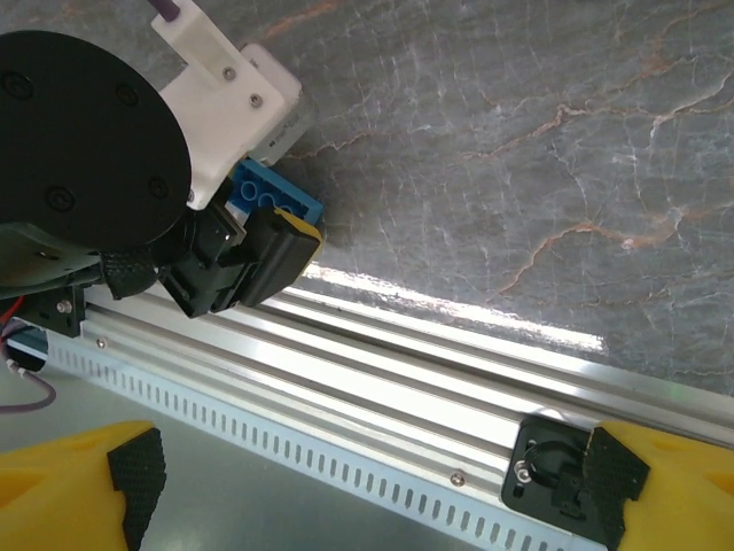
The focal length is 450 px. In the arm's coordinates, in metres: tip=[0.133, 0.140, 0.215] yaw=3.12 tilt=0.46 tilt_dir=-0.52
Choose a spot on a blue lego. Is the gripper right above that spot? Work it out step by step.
Blue lego: pixel (258, 186)
Where the gripper would land: (503, 256)
Gap right in the picture ≈ -0.149 m
Gap up in the picture ≈ 0.041 m
Picture right, in the arm's axes = (cos(yaw), sin(yaw)) = (cos(3.12), sin(3.12)) = (-1.000, 0.022)
Picture up, in the arm's axes = (-sin(yaw), cos(yaw)) = (-0.022, -1.000)
Move = gap right × picture right + gap up × picture up = -0.149 × (-1.000, 0.022) + 0.041 × (-0.022, -1.000) = (0.148, -0.044) m
Target = tip + move = (0.133, 0.140) + (0.148, -0.044) = (0.281, 0.096) m
Length of the move = √(0.148² + (-0.044)²) = 0.154 m
Lined up (within 0.02 m)? 0.154 ≥ 0.02, so no
